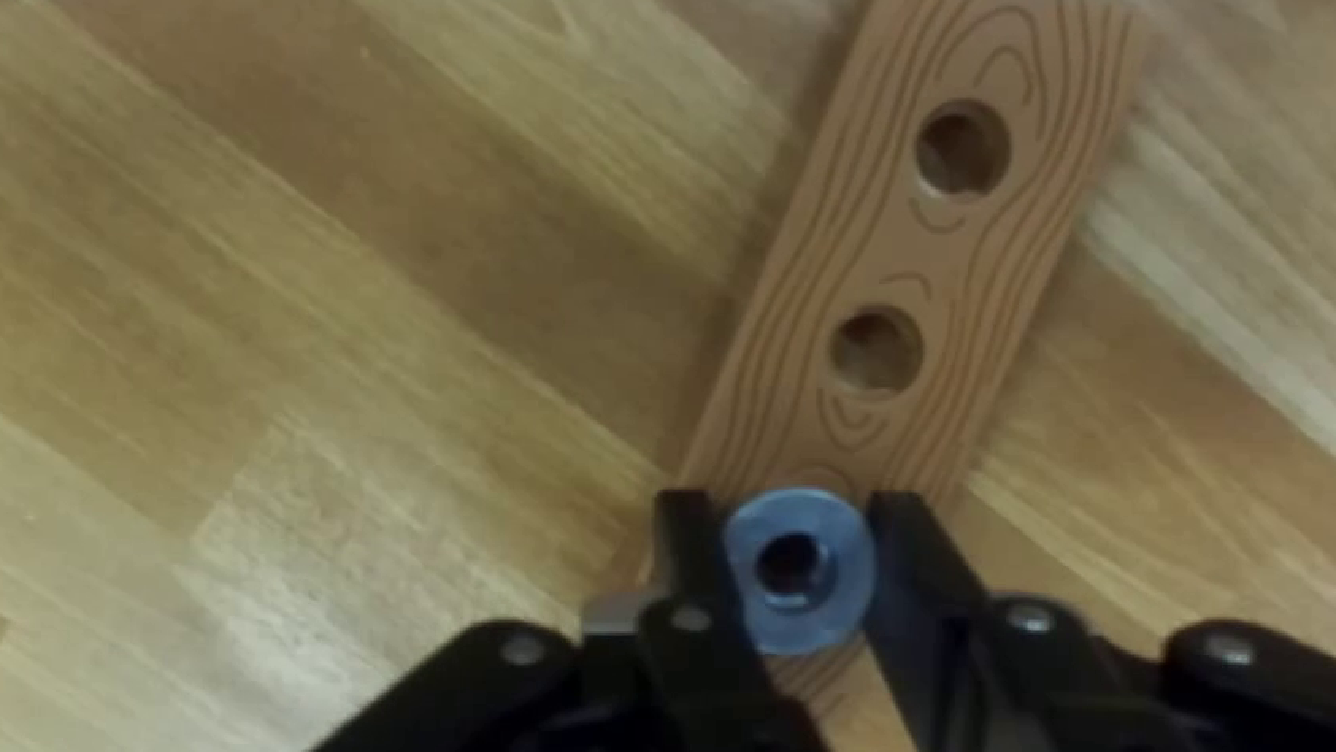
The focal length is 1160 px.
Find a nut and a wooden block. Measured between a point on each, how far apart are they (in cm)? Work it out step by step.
Nut: at (825, 624), depth ≈ 17.1 cm
Wooden block: at (919, 253), depth ≈ 17.1 cm
Offset in the image plane ≈ 5.6 cm
Depth offset = 17.1 - 17.1 = 0.0 cm
Straight-line distance = sqrt(offset in the image plane^2 + depth offset^2) = sqrt(5.6^2 + 0.0^2) = 5.6 cm
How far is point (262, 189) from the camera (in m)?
0.17
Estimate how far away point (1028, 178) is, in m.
0.17
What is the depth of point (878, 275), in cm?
17.1
